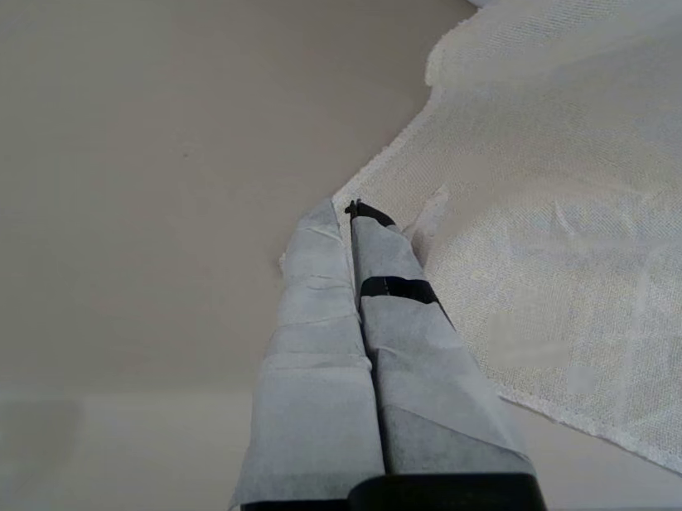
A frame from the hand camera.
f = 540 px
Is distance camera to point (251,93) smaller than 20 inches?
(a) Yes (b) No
(a)

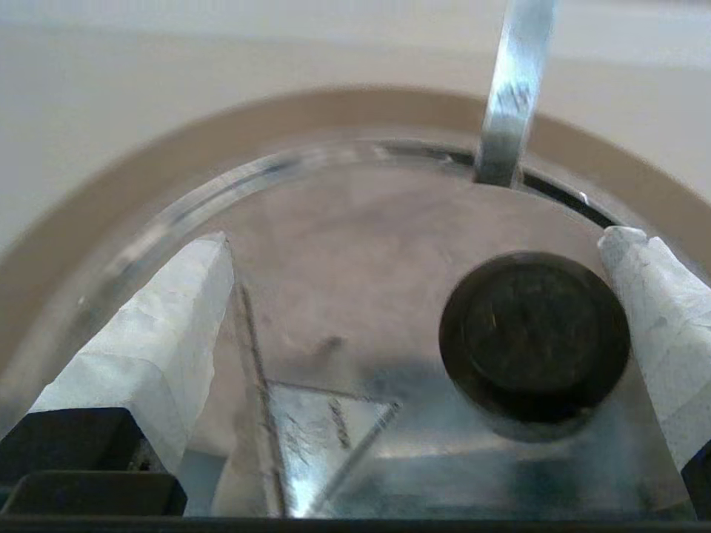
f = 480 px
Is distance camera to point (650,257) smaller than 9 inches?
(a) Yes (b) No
(a)

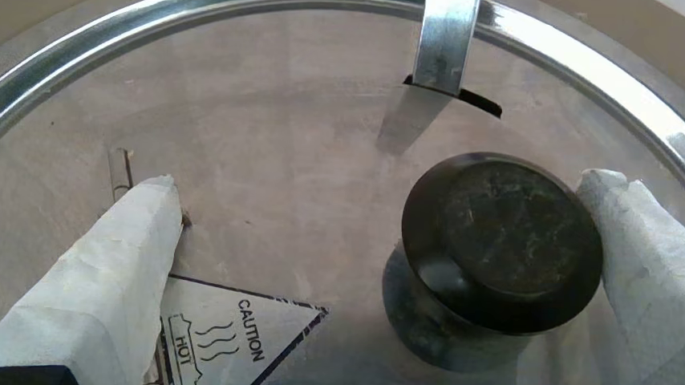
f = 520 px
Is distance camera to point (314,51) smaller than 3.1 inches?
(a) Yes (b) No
(b)

